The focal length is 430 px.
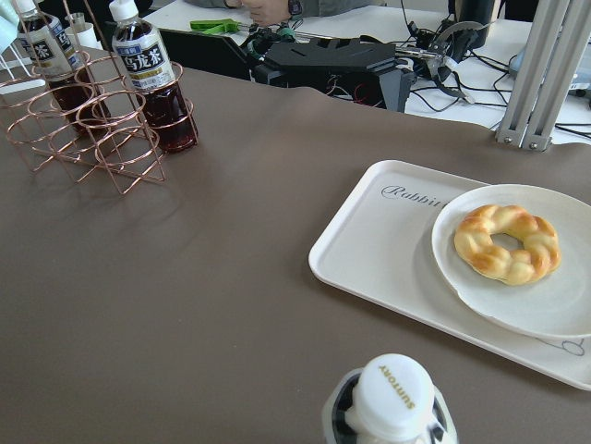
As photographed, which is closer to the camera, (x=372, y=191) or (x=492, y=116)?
(x=372, y=191)

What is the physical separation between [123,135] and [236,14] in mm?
798

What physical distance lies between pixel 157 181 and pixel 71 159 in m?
0.168

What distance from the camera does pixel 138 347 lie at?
0.431m

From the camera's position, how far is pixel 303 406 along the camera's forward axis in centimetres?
37.7

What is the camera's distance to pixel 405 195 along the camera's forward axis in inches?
21.65

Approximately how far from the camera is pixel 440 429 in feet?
0.627

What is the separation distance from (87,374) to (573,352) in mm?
459

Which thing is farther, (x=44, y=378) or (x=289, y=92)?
(x=289, y=92)

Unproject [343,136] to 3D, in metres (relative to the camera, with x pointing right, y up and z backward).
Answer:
(0.071, 0.129, -0.654)

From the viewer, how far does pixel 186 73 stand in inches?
33.28

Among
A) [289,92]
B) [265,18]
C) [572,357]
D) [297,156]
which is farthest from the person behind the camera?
[265,18]

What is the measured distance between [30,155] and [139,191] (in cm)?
23.9

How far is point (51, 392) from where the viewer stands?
405 millimetres

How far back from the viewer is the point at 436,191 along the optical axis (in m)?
0.551

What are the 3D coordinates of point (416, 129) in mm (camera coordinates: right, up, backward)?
(183, 139, -650)

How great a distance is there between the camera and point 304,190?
575 mm

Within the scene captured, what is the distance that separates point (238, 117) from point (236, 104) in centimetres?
4.5

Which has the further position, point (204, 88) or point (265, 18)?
point (265, 18)

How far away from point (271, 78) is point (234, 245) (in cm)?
39.7

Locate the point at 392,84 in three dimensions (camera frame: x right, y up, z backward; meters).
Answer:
(0.173, 0.244, -0.766)

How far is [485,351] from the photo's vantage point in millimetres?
399

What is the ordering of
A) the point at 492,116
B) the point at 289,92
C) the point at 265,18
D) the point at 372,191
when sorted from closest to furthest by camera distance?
the point at 372,191 → the point at 289,92 → the point at 492,116 → the point at 265,18
